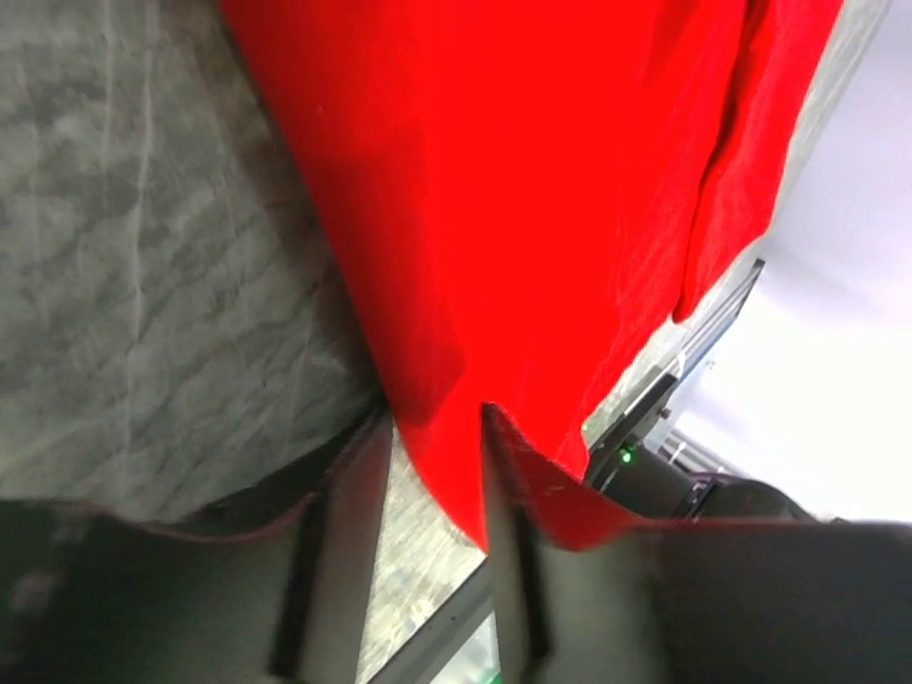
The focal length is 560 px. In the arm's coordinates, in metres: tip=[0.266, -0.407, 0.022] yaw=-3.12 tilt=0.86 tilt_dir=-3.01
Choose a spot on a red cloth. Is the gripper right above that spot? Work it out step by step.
Red cloth: at (505, 156)
Where the gripper would land: (424, 406)
Gap right in the image ≈ 0.031 m
Gap up in the image ≈ 0.059 m
Image right, in the arm's axes = (cos(yaw), sin(yaw)) = (cos(-3.12), sin(-3.12)) = (-1.000, -0.022)
Image up, in the arm's axes = (-sin(yaw), cos(yaw)) = (0.022, -1.000)
Move = gap right · image right + gap up · image up = 0.031 · (-1.000, -0.022) + 0.059 · (0.022, -1.000) = (-0.030, -0.060) m
Goal = tip + move = (0.266, -0.407) + (-0.030, -0.060) = (0.236, -0.467) m
Length of the move = √((-0.030)² + (-0.060)²) = 0.067 m
Lined up (within 0.02 m)? 0.067 ≥ 0.02, so no
